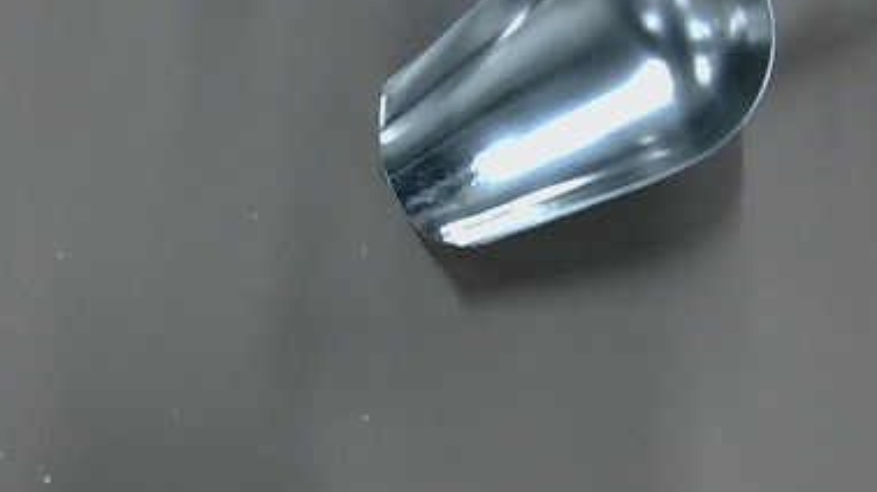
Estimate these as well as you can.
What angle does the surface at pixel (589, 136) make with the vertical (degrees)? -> 87
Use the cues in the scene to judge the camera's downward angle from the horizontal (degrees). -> 77
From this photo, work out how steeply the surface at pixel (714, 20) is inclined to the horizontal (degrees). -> 43
